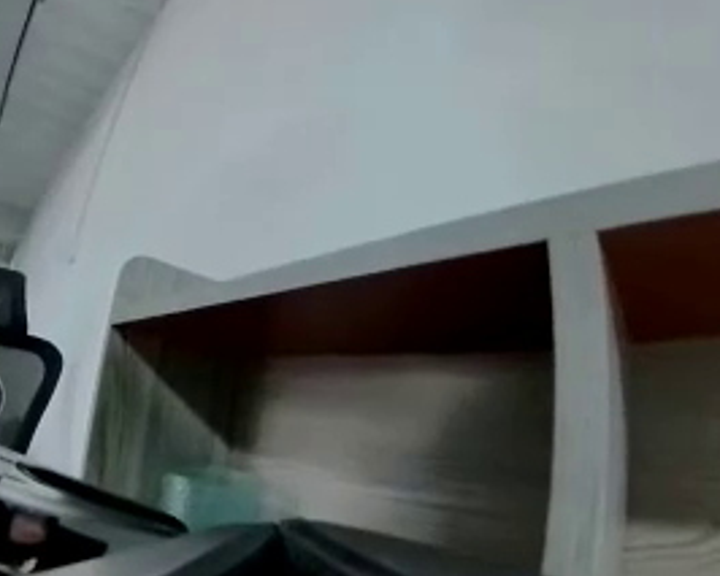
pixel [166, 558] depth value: 2.7 inches
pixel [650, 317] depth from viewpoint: 6.0 inches
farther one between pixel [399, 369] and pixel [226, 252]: Pixel [226, 252]
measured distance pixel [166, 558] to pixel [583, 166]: 10.7 inches
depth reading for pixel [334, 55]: 17.4 inches
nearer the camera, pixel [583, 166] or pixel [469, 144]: Pixel [583, 166]
